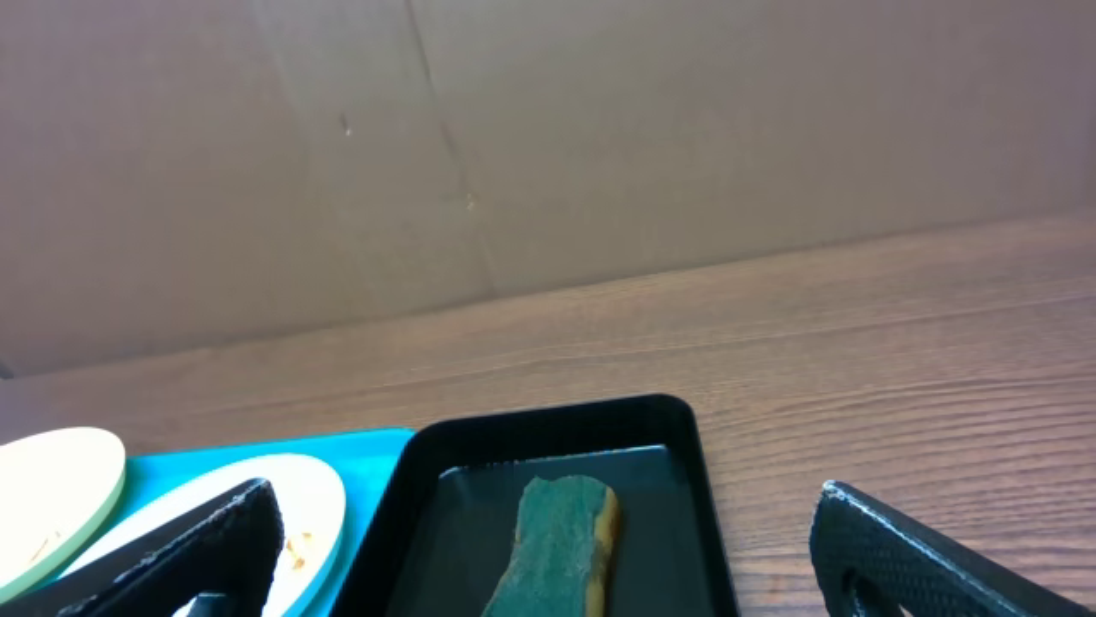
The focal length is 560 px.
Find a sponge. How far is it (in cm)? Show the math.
Position in the image: (569, 511)
Opposite edges: (514, 543), (609, 558)
Apparent size = sqrt((609 - 514)**2 + (558 - 543)**2) = 96 px
Real size ~ 4.9 cm
Distance from the camera = focal length * real size / apparent size = 560 * 4.9 / 96 = 28.6 cm
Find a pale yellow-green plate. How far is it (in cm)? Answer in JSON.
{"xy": [62, 465], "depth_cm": 47.2}
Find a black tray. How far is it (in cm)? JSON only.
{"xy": [432, 557], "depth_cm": 32.1}
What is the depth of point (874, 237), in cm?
58.1
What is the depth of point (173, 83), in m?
0.570
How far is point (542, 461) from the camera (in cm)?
37.4
